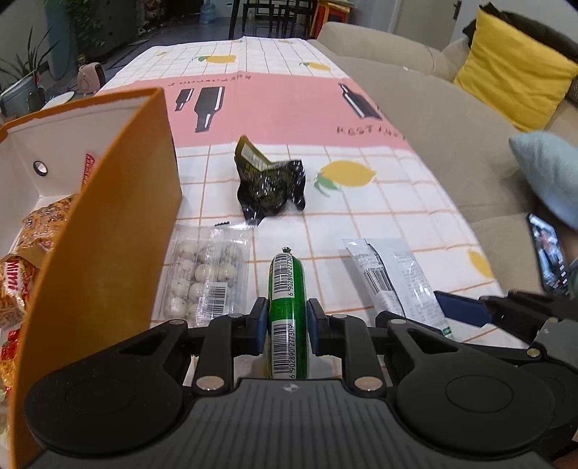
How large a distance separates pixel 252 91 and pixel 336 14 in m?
2.39

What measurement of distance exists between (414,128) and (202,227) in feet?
1.33

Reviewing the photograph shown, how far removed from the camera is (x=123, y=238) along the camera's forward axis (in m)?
0.13

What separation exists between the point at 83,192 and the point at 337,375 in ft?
0.60

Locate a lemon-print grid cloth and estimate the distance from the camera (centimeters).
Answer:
[397,213], 27.1 centimeters

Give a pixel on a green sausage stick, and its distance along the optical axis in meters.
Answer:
(287, 289), 0.145 meters

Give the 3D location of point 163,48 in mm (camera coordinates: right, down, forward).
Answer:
(-416, -633, 642)

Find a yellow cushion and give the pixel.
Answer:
[513,72]

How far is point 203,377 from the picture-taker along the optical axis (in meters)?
0.06

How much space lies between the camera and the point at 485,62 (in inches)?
24.02

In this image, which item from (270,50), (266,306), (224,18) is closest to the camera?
(266,306)

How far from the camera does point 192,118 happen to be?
34.7 centimetres

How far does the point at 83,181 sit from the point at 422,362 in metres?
0.30

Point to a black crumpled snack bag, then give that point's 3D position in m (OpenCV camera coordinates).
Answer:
(271, 184), at (-0.017, -0.051, 0.235)

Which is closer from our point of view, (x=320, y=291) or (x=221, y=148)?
(x=320, y=291)

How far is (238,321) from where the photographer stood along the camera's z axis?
0.10 meters

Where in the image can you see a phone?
(549,256)

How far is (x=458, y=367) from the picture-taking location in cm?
5.8

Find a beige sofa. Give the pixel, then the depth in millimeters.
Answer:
(452,144), 411 millimeters

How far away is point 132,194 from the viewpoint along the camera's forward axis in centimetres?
13.6

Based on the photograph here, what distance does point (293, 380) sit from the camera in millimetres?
63

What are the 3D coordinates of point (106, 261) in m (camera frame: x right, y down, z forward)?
(-0.091, 0.010, 0.111)

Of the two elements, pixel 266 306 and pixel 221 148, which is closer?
pixel 266 306
